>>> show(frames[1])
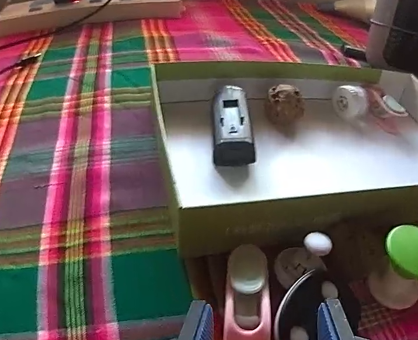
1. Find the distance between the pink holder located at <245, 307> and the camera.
0.135 m
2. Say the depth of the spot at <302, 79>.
0.286 m
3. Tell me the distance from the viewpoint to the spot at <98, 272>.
0.165 m
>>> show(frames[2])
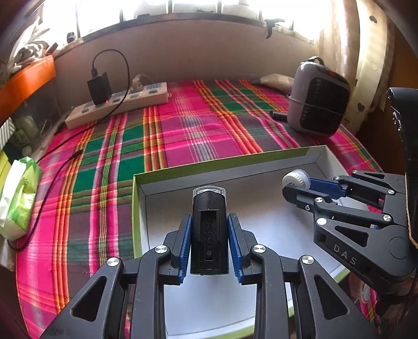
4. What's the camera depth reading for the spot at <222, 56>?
0.381 m
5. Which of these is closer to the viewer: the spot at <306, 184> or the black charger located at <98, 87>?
The spot at <306, 184>
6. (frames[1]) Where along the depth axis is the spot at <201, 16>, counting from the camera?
0.460 m
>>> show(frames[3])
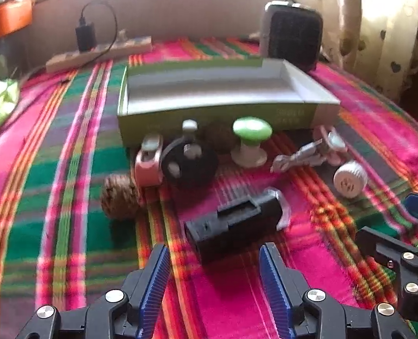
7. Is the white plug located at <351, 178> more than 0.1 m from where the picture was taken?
Yes
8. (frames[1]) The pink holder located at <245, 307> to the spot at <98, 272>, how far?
0.075 m
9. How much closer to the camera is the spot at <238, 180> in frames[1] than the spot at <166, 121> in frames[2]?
0.038 m
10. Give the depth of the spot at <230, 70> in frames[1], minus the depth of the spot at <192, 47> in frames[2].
-0.072 m
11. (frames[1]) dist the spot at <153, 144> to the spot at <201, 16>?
0.293 m
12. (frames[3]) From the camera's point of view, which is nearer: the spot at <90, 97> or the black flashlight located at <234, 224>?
The black flashlight located at <234, 224>
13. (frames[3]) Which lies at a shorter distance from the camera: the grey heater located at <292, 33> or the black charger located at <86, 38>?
The grey heater
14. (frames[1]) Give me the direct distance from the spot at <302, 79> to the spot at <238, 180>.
0.124 m
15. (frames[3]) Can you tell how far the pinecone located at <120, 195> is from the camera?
0.148 m
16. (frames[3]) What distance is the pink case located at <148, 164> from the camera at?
0.175 m
